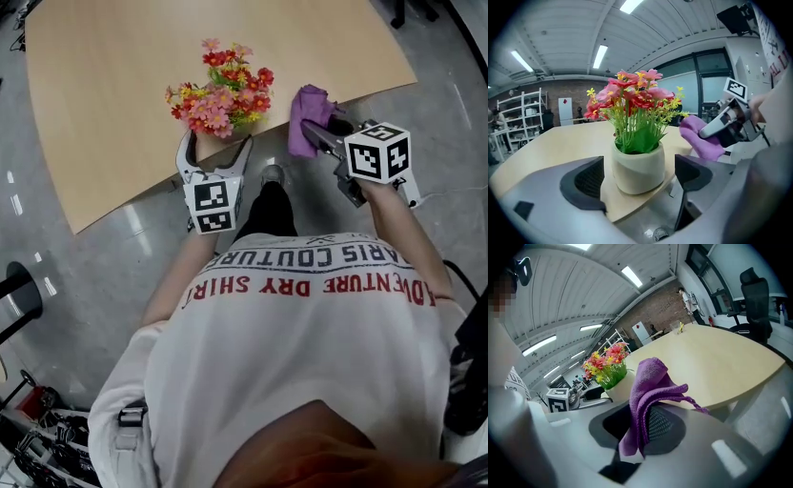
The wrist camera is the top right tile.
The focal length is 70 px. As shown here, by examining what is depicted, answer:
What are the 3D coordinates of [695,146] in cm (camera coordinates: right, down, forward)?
(12.8, 5.8, 14.2)

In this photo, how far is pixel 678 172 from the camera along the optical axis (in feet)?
0.347

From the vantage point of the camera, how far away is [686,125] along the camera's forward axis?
0.181 m

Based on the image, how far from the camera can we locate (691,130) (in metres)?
0.165

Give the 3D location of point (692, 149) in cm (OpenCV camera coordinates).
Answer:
(20.2, 11.0, 23.8)

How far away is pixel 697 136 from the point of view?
5.86 inches

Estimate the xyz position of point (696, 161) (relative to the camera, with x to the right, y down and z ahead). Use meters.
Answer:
(0.096, 0.068, 0.097)

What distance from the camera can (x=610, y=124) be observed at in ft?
2.272

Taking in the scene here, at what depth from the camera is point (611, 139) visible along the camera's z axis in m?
0.367

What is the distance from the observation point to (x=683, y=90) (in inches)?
78.50

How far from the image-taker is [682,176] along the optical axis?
0.101 metres

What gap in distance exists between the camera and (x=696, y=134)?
154mm
